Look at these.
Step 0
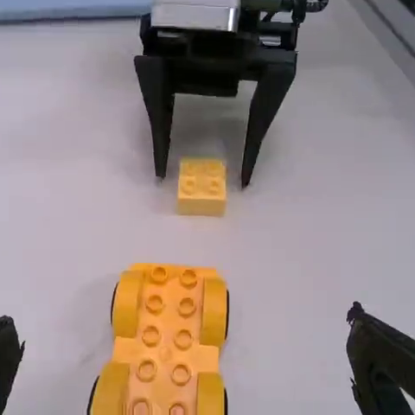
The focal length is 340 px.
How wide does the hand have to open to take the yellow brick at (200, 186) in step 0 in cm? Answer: 3.2
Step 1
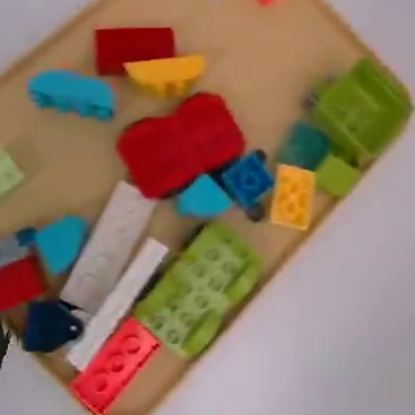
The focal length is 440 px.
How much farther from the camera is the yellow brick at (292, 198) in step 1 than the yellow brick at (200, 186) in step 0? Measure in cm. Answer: 13.0
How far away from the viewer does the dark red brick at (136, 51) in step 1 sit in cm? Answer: 35.3
